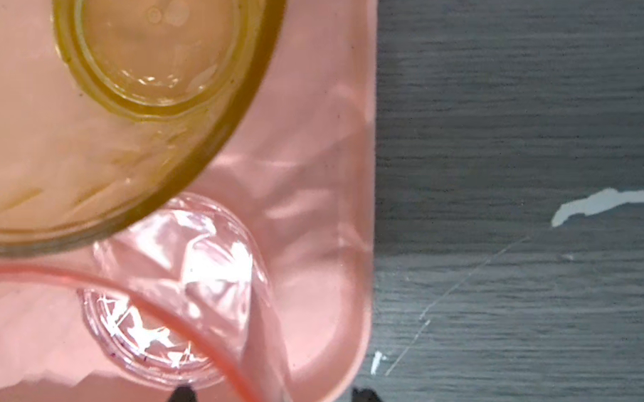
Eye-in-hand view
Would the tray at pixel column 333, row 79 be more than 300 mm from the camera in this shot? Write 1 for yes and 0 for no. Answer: 0
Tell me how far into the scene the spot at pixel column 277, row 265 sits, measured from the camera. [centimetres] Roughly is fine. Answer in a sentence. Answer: The estimated depth of the spot at pixel column 277, row 265 from the camera is 16 cm.
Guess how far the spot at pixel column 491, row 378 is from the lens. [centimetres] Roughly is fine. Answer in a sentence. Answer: Seen from the camera, the spot at pixel column 491, row 378 lies at a depth of 18 cm.
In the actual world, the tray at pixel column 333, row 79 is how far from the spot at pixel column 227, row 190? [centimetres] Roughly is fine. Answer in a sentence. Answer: The vector from the tray at pixel column 333, row 79 to the spot at pixel column 227, row 190 has a length of 5 cm.
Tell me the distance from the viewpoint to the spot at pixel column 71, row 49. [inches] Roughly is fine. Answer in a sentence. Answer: Relative to the camera, the spot at pixel column 71, row 49 sits at a depth of 6 in.
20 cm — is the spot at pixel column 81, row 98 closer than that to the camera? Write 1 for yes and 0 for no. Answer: 1
